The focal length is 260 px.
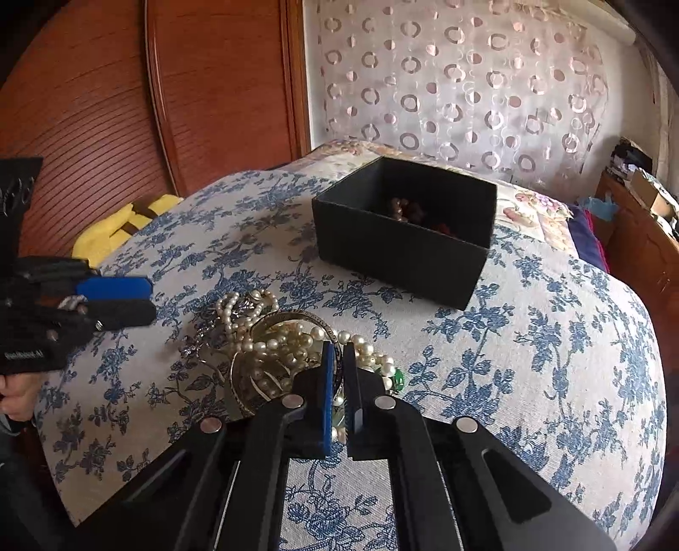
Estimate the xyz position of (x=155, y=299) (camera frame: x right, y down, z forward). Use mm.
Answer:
(-168, 13, 197)

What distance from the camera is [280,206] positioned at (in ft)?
0.98

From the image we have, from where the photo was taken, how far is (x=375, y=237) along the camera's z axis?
17.3 cm

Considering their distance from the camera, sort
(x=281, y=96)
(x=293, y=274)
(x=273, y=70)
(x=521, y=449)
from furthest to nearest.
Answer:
(x=281, y=96)
(x=273, y=70)
(x=293, y=274)
(x=521, y=449)

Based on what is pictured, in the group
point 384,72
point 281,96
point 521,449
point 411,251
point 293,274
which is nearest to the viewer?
point 521,449

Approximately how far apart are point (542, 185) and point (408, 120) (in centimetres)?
114.0

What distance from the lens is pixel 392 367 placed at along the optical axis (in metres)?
0.14

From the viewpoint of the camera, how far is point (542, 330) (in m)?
0.15

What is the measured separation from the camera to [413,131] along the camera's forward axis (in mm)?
1705

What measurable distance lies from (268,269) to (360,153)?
1201mm

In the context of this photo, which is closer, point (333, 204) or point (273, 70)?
point (333, 204)

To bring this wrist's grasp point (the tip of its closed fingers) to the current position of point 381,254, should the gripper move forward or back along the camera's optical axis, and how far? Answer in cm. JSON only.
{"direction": "forward", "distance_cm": 5.0}

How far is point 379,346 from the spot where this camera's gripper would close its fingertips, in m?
0.04

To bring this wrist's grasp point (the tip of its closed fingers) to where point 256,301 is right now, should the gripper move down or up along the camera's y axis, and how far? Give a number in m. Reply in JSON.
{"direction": "up", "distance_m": 0.026}

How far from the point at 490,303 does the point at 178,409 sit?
0.766 ft

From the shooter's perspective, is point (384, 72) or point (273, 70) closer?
point (273, 70)

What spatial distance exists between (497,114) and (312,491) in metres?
2.11

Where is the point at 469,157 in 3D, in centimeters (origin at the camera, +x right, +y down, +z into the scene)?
(99.2, -97.6, 162.8)

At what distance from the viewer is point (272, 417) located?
7.1cm

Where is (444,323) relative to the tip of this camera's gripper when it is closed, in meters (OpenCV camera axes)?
(0.072, -0.011, 0.040)

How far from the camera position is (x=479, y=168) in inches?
64.63

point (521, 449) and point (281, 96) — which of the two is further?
point (281, 96)

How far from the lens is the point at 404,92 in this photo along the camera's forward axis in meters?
1.51

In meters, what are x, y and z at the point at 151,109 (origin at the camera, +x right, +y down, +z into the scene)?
(-0.610, -0.577, 0.536)

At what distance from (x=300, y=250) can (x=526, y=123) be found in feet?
6.59

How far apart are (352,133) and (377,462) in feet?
7.55

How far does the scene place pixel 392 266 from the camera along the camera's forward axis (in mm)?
182
